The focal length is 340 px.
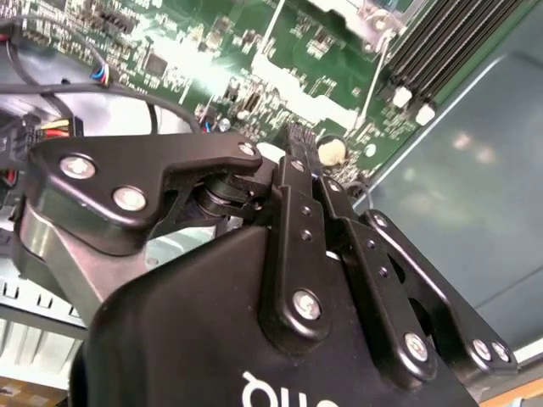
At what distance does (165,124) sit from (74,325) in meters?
0.150

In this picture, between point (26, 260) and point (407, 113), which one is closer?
point (26, 260)

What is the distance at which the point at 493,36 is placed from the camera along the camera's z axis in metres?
0.190

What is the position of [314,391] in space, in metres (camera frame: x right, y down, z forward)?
(0.008, 0.034, 0.061)

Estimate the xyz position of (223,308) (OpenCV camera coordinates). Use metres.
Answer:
(-0.009, 0.021, 0.066)

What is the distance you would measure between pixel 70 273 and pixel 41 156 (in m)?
0.025

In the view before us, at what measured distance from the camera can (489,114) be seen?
18.1 centimetres

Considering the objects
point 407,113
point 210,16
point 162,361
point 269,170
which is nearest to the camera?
point 162,361

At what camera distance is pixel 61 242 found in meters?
0.071

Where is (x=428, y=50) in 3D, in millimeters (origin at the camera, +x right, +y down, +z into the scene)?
(92, -88, 193)

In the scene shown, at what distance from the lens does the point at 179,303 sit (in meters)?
0.062

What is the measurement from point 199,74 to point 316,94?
0.073 m

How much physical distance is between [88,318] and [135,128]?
0.196m

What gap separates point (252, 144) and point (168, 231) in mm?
43

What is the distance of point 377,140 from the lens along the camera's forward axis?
23.2 cm

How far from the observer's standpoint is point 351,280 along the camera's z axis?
0.301 ft

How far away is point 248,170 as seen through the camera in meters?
0.115

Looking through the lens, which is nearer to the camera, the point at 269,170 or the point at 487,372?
the point at 487,372

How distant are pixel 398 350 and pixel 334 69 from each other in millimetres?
174

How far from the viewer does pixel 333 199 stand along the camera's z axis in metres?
0.121

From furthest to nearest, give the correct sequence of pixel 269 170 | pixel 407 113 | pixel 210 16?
1. pixel 407 113
2. pixel 210 16
3. pixel 269 170

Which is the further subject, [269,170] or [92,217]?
[269,170]

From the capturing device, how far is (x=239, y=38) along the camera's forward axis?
0.628 feet
